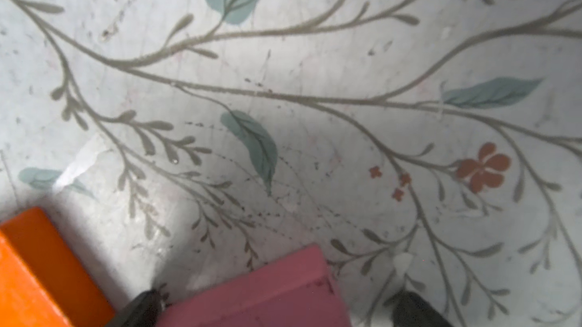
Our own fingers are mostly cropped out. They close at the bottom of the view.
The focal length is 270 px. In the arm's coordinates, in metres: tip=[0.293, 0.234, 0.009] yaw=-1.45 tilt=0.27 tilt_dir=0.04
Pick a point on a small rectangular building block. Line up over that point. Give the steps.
Small rectangular building block: pixel (250, 317)
Spot straight below the gripper: (284, 307)
Error right in the image ≈ -0.011 m
Error up in the image ≈ 0.007 m (as if seen from straight overhead; perspective puts the point's pixel below the landing spot)
Image right, in the arm's axes = (cos(yaw), sin(yaw)) = (cos(-1.45), sin(-1.45)) = (0.121, -0.993)
Image up, in the arm's axes = (-sin(yaw), cos(yaw)) = (0.993, 0.121)
Move = error right × image right + error up × image up = -0.011 × (0.121, -0.993) + 0.007 × (0.993, 0.121) = (0.006, 0.012) m
Goal = tip + move = (0.293, 0.234) + (0.006, 0.012) = (0.299, 0.246) m
Distance to move = √(0.006² + 0.012²) = 0.013 m
Lined up already (within 0.02 m)? 0.013 < 0.02, so yes
